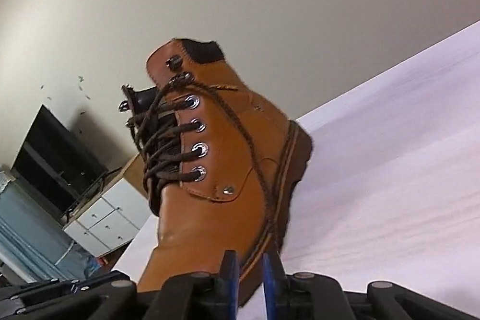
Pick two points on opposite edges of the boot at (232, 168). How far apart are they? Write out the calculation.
Real size ≈ 14.3 cm
Opposite edges: (143, 163), (304, 173)
Size in the image = √((304 - 143)² + (173 - 163)²) = 161 px
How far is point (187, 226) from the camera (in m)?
0.257
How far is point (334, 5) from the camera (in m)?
1.454
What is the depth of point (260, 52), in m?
1.710
